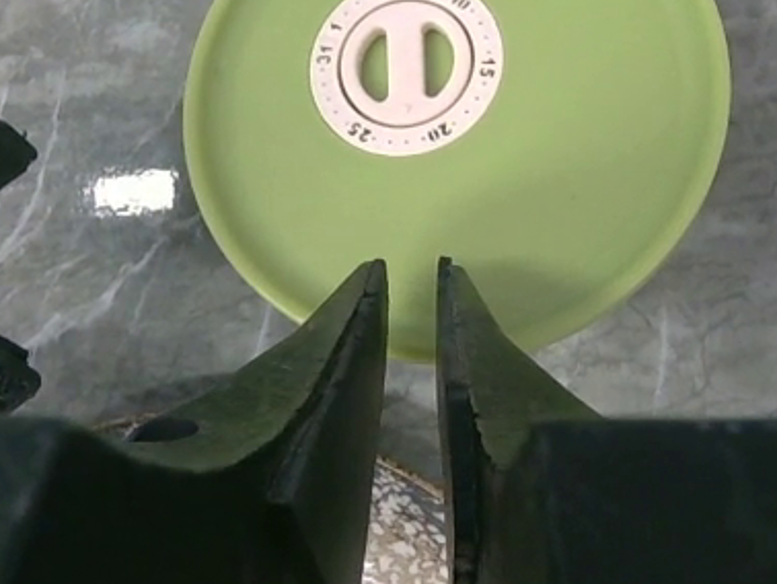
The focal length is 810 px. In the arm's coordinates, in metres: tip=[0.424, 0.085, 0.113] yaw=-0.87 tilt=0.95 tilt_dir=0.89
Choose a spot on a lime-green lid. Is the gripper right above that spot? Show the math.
Lime-green lid: pixel (465, 58)
Spot straight below the gripper: (426, 279)
Gap right in the picture ≈ 0.005 m
Gap up in the picture ≈ 0.047 m
Picture right, in the arm's axes = (cos(yaw), sin(yaw)) = (cos(-0.87), sin(-0.87)) = (0.645, -0.764)
Picture up, in the arm's axes = (-sin(yaw), cos(yaw)) = (0.764, 0.645)
Move = gap right * picture right + gap up * picture up = 0.005 * (0.645, -0.764) + 0.047 * (0.764, 0.645) = (0.039, 0.026) m
Goal = tip + move = (0.424, 0.085) + (0.039, 0.026) = (0.463, 0.111) m
Length of the move = sqrt(0.039^2 + 0.026^2) = 0.047 m
Lined up (within 0.02 m)? 0.047 >= 0.02, so no
